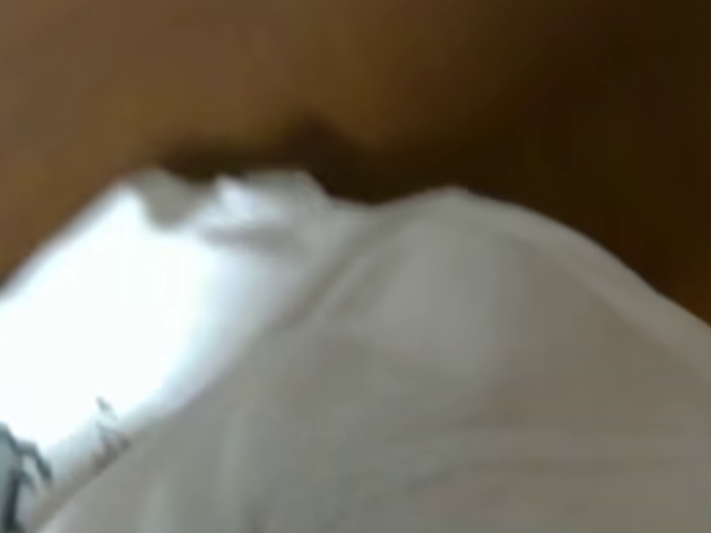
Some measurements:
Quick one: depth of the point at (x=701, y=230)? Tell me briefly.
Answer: 23.4 centimetres from the camera.
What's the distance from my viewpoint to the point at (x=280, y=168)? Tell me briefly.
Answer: The depth is 30.1 centimetres.
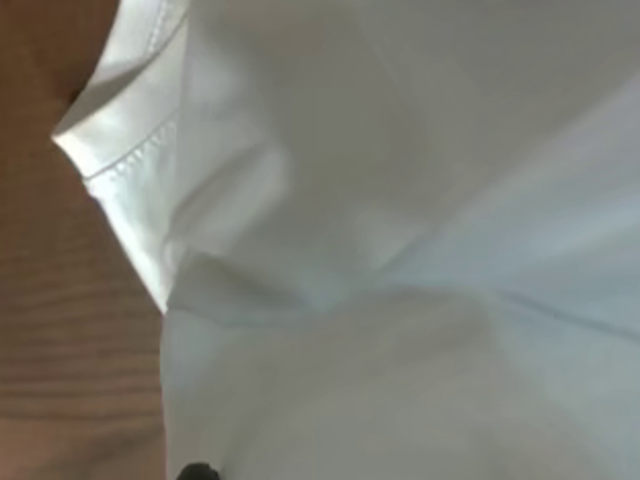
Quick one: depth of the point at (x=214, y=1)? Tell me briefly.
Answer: 17.5 centimetres from the camera.
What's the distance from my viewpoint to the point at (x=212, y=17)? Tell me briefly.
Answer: The depth is 17.6 centimetres.
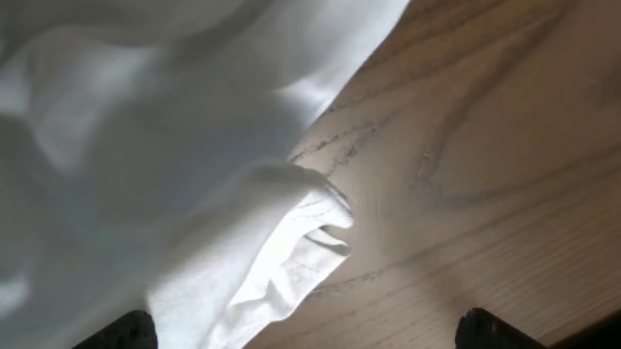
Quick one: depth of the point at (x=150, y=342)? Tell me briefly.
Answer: 9.2 centimetres from the camera.
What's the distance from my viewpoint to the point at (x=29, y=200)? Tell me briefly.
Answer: The depth is 12.1 centimetres.
